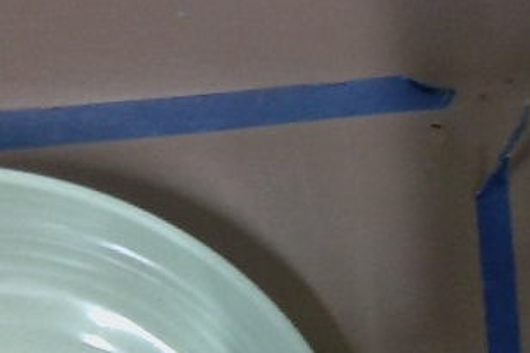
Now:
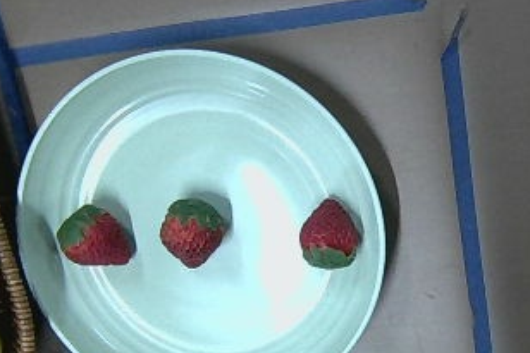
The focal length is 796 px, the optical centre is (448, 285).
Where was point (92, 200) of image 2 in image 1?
out of view
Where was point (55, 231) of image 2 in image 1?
out of view
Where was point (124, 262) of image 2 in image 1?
out of view
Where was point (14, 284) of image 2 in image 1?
out of view
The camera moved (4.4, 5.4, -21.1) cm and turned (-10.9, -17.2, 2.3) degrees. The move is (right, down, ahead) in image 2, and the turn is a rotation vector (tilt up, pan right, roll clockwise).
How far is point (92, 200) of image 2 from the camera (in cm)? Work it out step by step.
Same point in image 1: out of view, so can't triangulate
Estimated depth ≈ 43.7 cm
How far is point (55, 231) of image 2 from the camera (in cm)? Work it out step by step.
Same point in image 1: out of view, so can't triangulate
Estimated depth ≈ 43.6 cm
